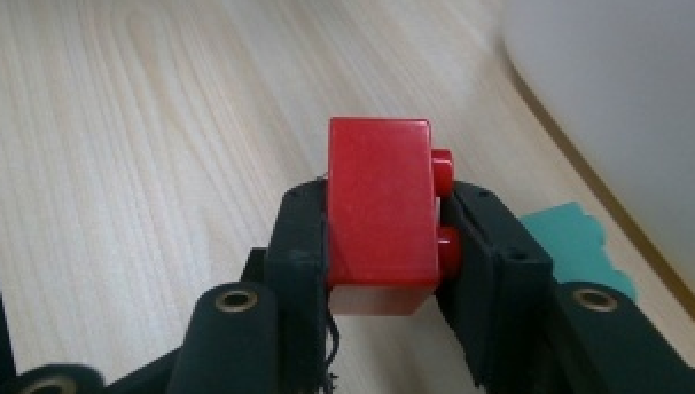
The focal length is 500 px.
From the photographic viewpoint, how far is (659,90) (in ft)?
0.390

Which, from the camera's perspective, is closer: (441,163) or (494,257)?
(494,257)

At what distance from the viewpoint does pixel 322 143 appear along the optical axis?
0.174m

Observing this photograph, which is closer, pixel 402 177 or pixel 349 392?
pixel 402 177

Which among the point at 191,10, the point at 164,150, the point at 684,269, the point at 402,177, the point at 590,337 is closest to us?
the point at 590,337

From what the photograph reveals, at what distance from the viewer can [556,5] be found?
0.138 meters

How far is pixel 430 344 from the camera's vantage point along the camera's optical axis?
0.480ft

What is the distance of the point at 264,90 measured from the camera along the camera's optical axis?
184mm

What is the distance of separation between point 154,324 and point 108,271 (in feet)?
0.078

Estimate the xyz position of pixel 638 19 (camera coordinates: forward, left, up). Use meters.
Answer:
(0.115, -0.067, 0.041)

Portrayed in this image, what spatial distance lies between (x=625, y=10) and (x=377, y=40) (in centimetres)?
9.4

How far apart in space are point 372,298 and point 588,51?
94 millimetres

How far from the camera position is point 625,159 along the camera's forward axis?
0.141 m

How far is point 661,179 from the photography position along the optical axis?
131 mm

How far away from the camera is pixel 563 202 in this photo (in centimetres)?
16.3

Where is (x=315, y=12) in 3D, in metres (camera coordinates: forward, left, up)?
(0.199, 0.013, 0.075)

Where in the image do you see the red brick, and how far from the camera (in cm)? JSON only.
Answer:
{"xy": [381, 214], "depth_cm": 9.2}

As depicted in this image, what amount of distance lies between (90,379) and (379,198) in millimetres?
54
